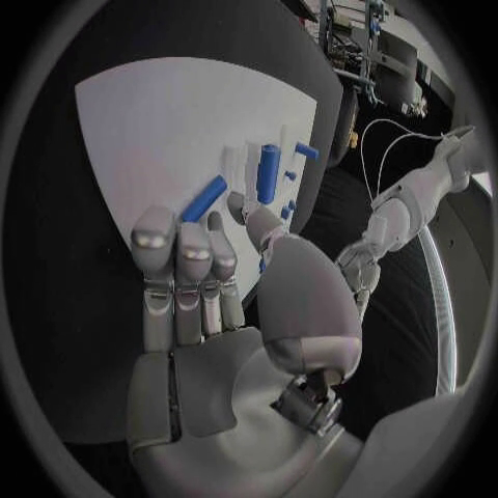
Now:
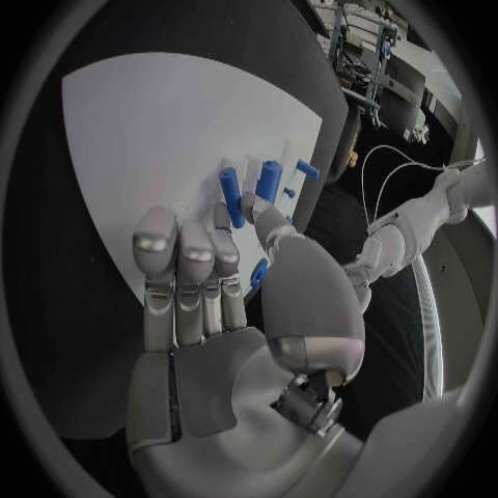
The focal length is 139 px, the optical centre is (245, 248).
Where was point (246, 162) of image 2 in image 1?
[246, 147]
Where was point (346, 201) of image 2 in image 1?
[349, 183]
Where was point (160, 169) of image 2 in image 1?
[163, 164]
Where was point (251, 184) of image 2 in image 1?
[252, 167]
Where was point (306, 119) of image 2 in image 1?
[301, 103]
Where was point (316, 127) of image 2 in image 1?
[312, 109]
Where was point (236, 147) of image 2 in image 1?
[234, 136]
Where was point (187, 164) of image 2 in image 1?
[188, 157]
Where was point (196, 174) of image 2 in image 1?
[198, 166]
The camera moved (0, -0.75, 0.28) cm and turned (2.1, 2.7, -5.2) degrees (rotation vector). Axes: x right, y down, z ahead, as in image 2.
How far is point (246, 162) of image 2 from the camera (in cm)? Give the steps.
Same point in image 1: (246, 147)
Lens distortion: too large to triangulate
Depth by eye ≈ 14.4 cm
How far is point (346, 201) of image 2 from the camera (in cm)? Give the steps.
Same point in image 1: (349, 183)
Lens distortion: too large to triangulate
Depth by eye ≈ 188.9 cm
